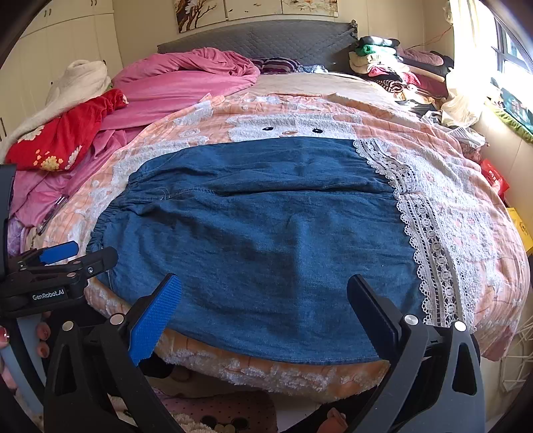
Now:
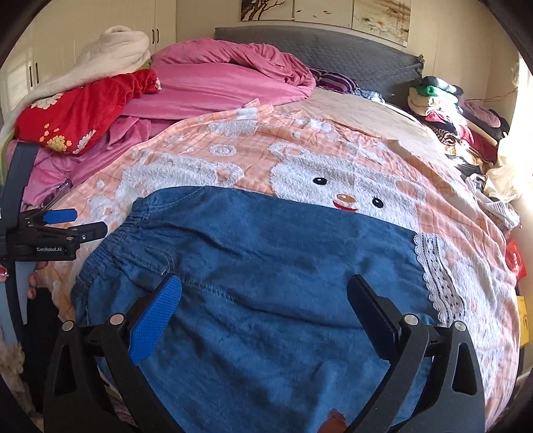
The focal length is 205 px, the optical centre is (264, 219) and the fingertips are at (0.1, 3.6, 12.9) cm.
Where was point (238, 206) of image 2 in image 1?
[208, 152]
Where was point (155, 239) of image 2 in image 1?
[151, 185]
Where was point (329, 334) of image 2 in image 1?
[288, 193]
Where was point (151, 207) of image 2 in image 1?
[143, 173]
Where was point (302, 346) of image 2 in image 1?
[270, 205]
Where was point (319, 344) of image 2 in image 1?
[283, 202]
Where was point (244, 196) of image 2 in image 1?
[211, 147]
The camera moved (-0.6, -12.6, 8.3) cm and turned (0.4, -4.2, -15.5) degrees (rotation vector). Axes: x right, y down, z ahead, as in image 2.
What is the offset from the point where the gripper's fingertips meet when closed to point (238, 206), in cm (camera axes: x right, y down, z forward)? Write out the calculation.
In image 1: (208, 152)
Lens distortion: too large to triangulate
Depth ≈ 28.4 cm
Right of the camera = (x - centre x) · depth / focal length = (238 - 264) · 28.4 / 205 = -3.6 cm
Down from the camera = (y - centre y) · depth / focal length = (206 - 219) · 28.4 / 205 = -1.8 cm
From the fingertips = (right, down, depth) - fingertips = (-3.6, -1.8, 28.4) - (0.1, 3.6, 12.9) = (-3.7, -5.4, 15.5) cm
Is that point where the fingertips would close? no
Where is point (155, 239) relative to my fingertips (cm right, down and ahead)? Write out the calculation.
In image 1: (151, 185)
Lens distortion: too large to triangulate
Depth ≈ 23.3 cm
Right of the camera ≈ -13.9 cm
Down from the camera ≈ 2.7 cm
From the fingertips = (right, down, depth) - fingertips = (-13.9, 2.7, 23.3) - (0.1, 3.6, 12.9) = (-14.0, -0.9, 10.4) cm
Is that point where the fingertips would close? no
